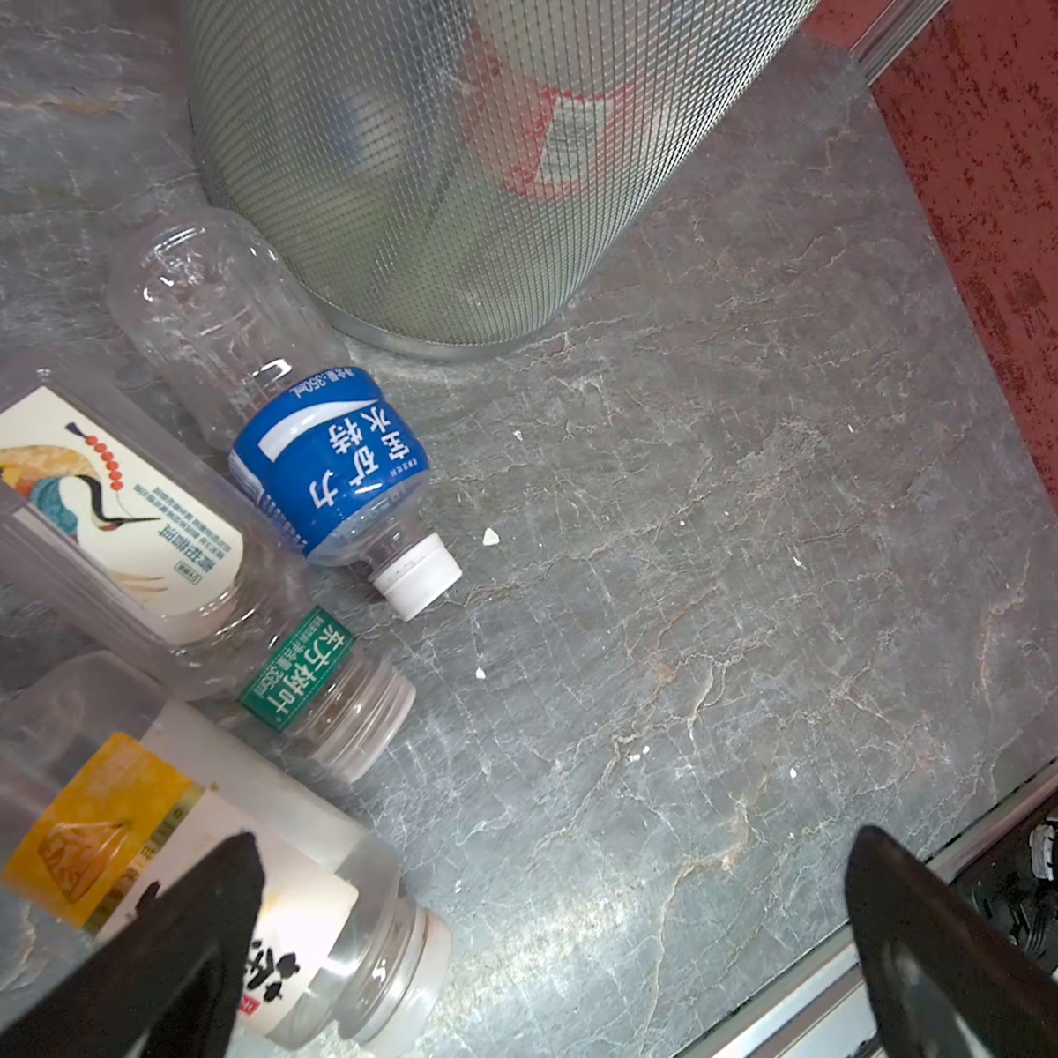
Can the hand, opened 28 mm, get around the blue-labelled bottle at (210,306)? No.
